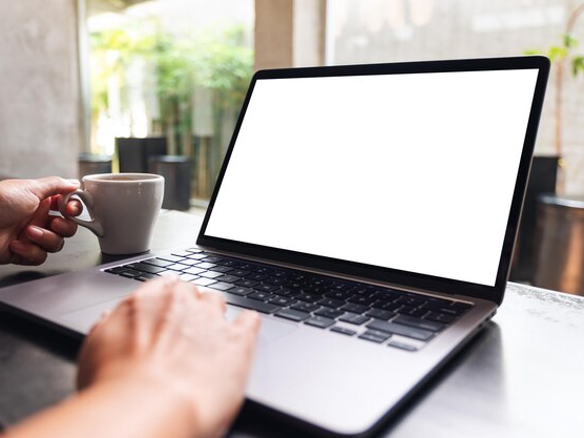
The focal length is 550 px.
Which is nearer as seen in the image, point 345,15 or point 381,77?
point 381,77

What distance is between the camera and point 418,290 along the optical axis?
22.1 inches

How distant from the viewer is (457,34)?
297 cm

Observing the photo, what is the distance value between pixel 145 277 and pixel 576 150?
2.87m

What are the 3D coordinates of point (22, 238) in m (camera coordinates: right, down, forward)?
(-0.36, 0.03, 0.74)

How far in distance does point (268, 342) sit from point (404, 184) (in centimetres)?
27

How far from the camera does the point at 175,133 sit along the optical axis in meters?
4.57

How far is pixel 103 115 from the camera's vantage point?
5.34m

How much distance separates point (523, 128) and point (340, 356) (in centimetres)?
32

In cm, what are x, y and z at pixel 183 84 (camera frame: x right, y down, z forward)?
(-86, -106, 434)

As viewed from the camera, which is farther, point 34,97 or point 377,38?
point 377,38

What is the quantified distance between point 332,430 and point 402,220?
0.32m

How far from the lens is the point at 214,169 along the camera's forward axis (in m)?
4.20

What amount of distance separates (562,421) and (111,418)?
0.28 meters

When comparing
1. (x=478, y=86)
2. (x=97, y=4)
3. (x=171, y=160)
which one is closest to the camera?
(x=478, y=86)

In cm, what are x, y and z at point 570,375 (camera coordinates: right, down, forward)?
(22, 12, 43)

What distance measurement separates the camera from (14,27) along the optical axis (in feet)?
8.47

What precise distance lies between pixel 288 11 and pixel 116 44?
2.49m

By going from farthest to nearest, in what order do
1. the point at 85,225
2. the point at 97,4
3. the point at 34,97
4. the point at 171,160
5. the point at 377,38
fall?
the point at 97,4 > the point at 171,160 > the point at 377,38 > the point at 34,97 > the point at 85,225

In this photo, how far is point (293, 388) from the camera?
0.36 m

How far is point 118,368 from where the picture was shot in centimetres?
32

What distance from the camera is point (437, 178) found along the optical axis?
597mm

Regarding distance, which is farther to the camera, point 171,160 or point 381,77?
point 171,160
